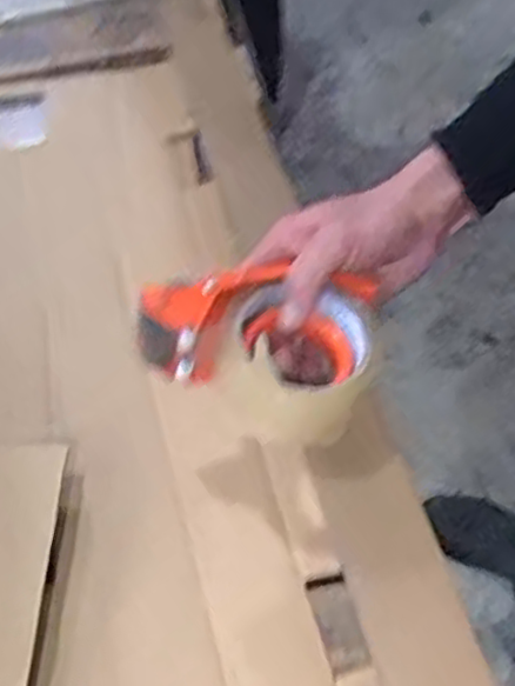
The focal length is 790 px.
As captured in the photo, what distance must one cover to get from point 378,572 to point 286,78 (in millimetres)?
1208

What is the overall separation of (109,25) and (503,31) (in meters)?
1.129

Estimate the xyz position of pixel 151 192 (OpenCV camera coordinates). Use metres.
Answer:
(-0.119, -0.160, 0.890)

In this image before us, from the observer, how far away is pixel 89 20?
916 mm

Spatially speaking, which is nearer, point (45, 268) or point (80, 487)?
point (80, 487)

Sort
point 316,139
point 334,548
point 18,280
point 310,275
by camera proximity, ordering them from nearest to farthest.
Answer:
point 310,275 → point 334,548 → point 18,280 → point 316,139

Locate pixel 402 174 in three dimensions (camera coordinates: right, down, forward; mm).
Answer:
(82, -94, 494)

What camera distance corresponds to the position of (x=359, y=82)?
5.419 ft

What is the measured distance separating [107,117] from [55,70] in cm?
7.6

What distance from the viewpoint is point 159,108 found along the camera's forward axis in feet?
2.926

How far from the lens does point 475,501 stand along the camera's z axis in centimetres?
120.1

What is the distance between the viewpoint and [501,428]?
4.213ft

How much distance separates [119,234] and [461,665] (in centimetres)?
57.1

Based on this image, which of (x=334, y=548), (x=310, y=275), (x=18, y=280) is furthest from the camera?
(x=18, y=280)

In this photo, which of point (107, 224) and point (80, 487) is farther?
point (107, 224)

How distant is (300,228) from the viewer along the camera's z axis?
507 mm

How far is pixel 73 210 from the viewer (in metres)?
0.862

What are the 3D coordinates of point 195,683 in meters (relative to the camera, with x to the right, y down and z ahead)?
(-0.045, 0.252, 0.551)

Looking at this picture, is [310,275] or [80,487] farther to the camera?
[80,487]

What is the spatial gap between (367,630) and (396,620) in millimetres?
22

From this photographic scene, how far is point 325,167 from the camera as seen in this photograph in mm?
1601

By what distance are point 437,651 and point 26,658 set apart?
0.951 ft

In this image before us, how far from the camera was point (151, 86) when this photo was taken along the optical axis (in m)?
0.889
